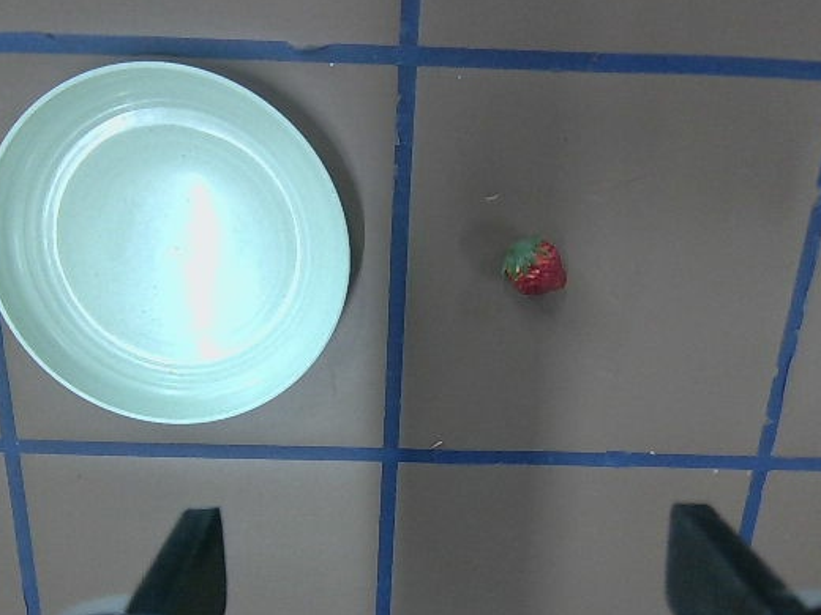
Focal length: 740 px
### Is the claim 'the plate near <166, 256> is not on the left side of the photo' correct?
no

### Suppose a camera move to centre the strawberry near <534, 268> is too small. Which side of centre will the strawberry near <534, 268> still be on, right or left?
right

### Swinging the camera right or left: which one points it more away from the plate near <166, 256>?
right

